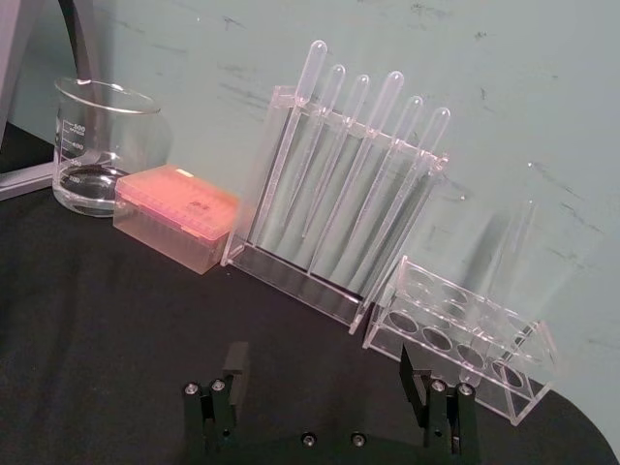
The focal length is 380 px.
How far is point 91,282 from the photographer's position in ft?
1.03

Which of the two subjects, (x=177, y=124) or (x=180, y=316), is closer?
(x=180, y=316)

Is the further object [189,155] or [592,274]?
[189,155]

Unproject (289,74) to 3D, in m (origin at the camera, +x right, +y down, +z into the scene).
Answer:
(-0.018, -0.157, 0.377)

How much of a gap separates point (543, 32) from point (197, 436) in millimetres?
364

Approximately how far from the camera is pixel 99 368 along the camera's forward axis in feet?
0.82

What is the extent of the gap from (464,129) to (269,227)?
8.95 inches

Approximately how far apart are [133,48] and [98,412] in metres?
0.37

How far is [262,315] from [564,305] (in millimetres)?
297

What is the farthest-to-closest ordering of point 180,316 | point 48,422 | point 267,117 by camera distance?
point 267,117 > point 180,316 > point 48,422

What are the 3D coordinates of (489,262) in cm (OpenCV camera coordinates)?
(18.4, 3.0, 38.3)

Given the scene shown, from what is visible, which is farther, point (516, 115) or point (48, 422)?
point (516, 115)

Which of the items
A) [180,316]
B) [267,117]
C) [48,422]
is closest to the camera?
[48,422]

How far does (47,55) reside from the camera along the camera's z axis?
45.1 centimetres

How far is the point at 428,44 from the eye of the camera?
1.078 ft

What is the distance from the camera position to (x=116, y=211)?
379mm

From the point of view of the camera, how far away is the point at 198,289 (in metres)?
0.35

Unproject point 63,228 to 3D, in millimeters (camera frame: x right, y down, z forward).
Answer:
(-231, -4, 359)

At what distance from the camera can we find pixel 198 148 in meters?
0.44

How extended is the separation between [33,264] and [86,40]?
0.23 metres

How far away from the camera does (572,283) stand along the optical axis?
1.195ft

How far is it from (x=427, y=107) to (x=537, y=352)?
0.27m

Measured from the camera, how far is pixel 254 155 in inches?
16.50
